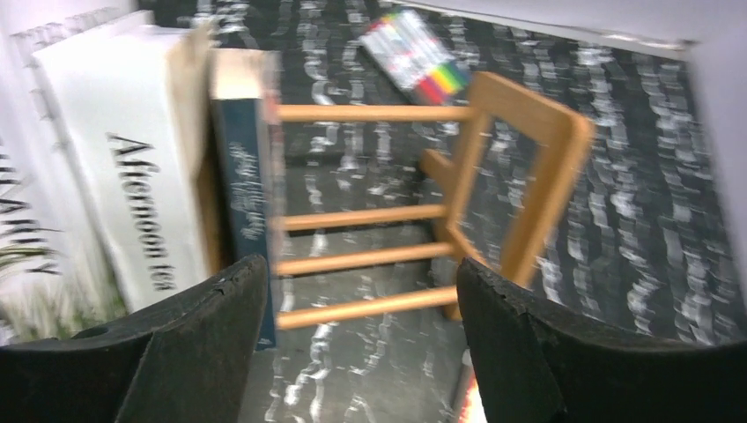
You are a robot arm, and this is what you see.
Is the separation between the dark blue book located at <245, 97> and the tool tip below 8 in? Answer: Yep.
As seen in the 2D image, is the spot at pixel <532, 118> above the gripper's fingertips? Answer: Yep.
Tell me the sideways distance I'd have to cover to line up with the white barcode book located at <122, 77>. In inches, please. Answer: 3.7 in left.
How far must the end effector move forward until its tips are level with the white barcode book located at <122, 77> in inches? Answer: 2.1 in.
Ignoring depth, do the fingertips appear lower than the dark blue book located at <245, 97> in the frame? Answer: Yep.
